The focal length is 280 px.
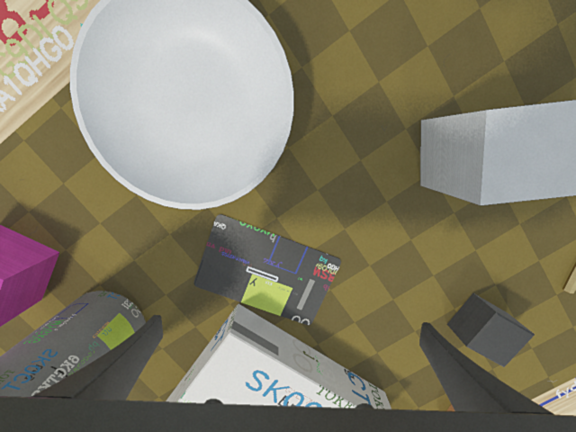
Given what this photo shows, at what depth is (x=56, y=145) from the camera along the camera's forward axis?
0.167 meters

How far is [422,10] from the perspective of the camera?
150mm

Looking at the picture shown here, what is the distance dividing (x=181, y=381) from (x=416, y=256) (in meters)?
0.189

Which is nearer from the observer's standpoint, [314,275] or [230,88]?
[230,88]

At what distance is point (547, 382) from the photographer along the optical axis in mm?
213

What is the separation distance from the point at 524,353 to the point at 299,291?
17.2cm

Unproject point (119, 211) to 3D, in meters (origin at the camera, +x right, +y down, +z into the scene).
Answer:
(-0.106, -0.003, 0.178)

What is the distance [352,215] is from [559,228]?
134 millimetres

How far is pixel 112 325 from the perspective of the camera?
0.166 metres

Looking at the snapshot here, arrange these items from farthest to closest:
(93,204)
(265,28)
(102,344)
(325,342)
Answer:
1. (325,342)
2. (93,204)
3. (102,344)
4. (265,28)

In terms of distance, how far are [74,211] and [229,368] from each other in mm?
137

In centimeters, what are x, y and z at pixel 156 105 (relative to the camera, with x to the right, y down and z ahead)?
(-7.4, -6.2, 15.8)

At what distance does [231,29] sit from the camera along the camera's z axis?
14.3 cm

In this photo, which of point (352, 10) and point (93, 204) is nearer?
point (352, 10)

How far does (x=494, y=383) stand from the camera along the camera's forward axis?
8.0cm

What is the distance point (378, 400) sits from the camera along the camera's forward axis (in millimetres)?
199

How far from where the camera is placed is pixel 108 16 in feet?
0.441
